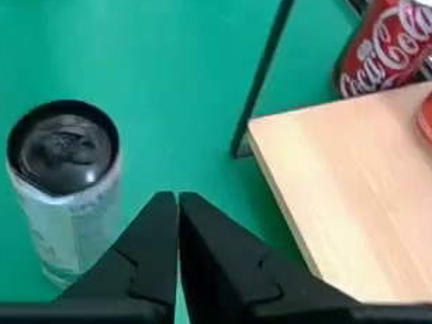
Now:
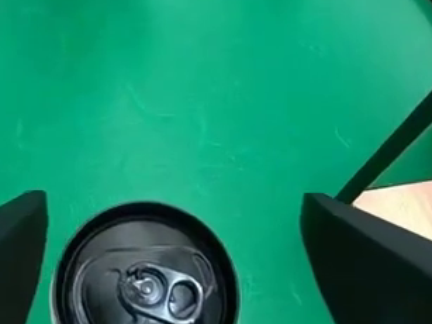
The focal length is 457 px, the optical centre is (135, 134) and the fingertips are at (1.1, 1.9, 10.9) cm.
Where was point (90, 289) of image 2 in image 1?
[31, 149]
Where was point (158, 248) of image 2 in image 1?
[73, 125]
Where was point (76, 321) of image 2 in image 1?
[25, 168]
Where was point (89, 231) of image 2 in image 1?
[31, 121]
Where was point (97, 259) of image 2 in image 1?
[36, 134]
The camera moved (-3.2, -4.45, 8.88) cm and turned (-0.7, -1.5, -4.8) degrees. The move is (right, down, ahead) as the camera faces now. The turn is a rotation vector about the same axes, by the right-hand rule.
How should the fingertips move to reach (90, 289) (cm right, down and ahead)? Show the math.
Same point in image 1: (31, 149)
Lens distortion: small
Corrected for the turn = (31, 149) rotated by (0.7, 1.5, 4.8) degrees = (43, 135)
Disparity in y = 135 - 289 = -154 px
Pixels from centre = 135 - 134 = 1 px
Depth = (focal length × move down - pixels from centre × move ahead) / disparity = (457 × (-4.45) - 1 × 8.88) / (-154) = (-2033.65 - 8.88) / (-154) = -2042.53 / (-154) = 13.3 cm
Right of the camera = (x - centre x) × depth / focal length = (90 - 135) × 13.3 / 457 = -1.3 cm
Down from the camera = (y - centre y) × depth / focal length = (289 - 134) × 13.3 / 457 = 4.5 cm
Offset = (right, down, depth) - fingertips = (-1.3, 4.5, 13.3) - (1.1, 1.9, 10.9) = (-2.4, 2.6, 2.4) cm
Between the fingers? no
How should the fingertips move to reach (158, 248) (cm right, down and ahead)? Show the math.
Same point in image 1: (73, 125)
Lens distortion: small
Corrected for the turn = (73, 125) rotated by (0.7, 1.5, 4.8) degrees = (86, 115)
Disparity in y = 115 - 248 = -133 px
Pixels from centre = 115 - 134 = -19 px
Depth = (focal length × move down - pixels from centre × move ahead) / disparity = (457 × (-4.45) - (-19) × 8.88) / (-133) = (-2033.65 - (-168.72)) / (-133) = -1864.93 / (-133) = 14.0 cm
Right of the camera = (x - centre x) × depth / focal length = (158 - 135) × 14.0 / 457 = 0.7 cm
Down from the camera = (y - centre y) × depth / focal length = (248 - 134) × 14.0 / 457 = 3.5 cm
Offset = (right, down, depth) - fingertips = (0.7, 3.5, 14.0) - (1.1, 1.9, 10.9) = (-0.4, 1.6, 3.1) cm
Between the fingers? no
